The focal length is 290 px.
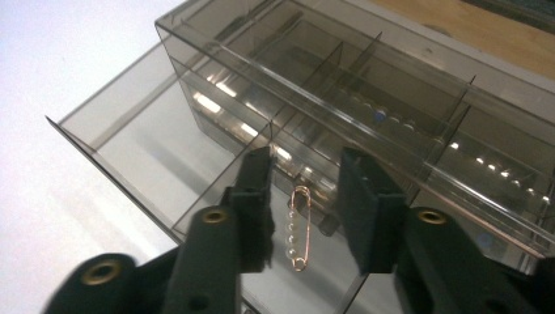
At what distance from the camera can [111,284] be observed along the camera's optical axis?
2.12 inches

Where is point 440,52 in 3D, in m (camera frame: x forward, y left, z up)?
(0.187, -0.108, 0.069)

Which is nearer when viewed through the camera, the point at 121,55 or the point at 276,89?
the point at 276,89

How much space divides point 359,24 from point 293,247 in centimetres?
16.9

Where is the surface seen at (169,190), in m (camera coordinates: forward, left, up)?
(0.217, 0.082, -0.026)

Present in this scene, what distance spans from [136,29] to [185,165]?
0.583 ft

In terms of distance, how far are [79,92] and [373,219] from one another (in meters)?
0.292

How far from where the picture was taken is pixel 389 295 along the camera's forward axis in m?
0.182

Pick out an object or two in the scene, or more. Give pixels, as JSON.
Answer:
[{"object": "smoky clear plastic drawer box", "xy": [365, 84]}]

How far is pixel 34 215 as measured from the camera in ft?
0.684

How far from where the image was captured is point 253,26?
0.654ft

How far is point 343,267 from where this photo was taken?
0.191 metres

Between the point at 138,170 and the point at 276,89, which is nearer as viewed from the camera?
the point at 276,89

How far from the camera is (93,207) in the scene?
211mm

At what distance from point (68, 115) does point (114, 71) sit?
17.0 cm

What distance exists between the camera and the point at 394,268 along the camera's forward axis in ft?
0.251

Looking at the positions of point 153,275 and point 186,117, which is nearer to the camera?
point 153,275

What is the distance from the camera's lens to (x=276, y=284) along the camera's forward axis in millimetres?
186
